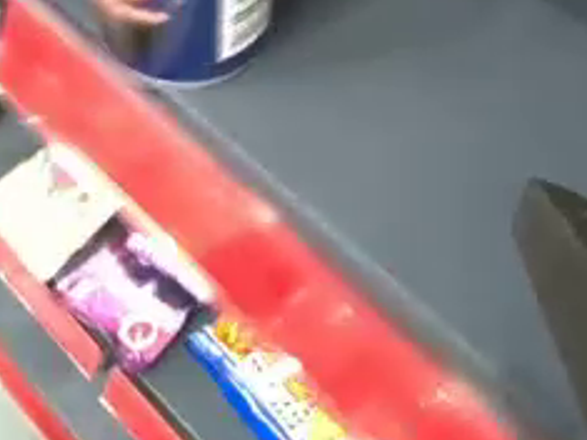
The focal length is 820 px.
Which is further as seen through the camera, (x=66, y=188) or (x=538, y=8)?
(x=66, y=188)

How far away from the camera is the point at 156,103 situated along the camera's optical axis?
295mm

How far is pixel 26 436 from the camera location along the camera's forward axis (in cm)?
112.2

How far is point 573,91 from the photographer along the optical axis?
0.316 metres

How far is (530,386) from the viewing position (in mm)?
251

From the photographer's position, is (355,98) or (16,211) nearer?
(355,98)

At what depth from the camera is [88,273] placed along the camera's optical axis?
0.703 metres

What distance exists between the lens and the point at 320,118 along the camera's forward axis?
0.299 metres

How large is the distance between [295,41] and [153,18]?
0.067m

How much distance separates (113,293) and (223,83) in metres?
0.425

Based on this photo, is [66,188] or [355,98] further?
[66,188]

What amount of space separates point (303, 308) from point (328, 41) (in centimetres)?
10.8

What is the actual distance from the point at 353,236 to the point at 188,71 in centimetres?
8.1

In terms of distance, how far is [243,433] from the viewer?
65.2 centimetres

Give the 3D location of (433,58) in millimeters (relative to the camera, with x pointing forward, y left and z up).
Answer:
(319, -49, 59)

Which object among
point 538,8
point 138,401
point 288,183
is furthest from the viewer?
point 138,401

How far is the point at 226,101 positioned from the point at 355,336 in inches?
3.81

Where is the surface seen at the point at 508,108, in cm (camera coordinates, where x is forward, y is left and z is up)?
(30.9, -7.2, 3.9)

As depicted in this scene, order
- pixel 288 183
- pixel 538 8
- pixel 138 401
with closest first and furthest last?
pixel 288 183 → pixel 538 8 → pixel 138 401

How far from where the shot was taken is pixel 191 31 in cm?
27.2

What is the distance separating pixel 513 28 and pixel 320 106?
3.27 inches

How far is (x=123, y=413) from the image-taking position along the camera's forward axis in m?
0.685

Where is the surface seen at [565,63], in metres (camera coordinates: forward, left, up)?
(0.324, -0.095, 0.056)
